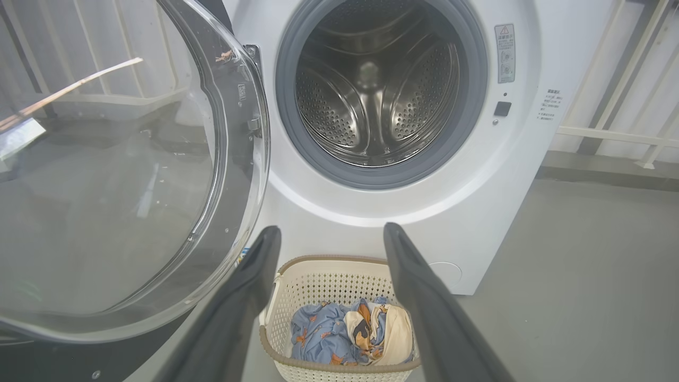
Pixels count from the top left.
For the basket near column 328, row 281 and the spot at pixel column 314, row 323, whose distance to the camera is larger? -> Looks like the basket near column 328, row 281.
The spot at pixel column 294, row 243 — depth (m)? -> Maybe 0.555 m.
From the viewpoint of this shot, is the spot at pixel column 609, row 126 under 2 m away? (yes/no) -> Yes.
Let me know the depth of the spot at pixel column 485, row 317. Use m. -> Roughly 0.592 m from the viewpoint.
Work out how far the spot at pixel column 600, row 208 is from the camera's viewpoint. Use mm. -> Roughly 1013 mm.
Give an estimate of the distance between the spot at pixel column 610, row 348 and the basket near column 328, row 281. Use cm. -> ~62.2 cm
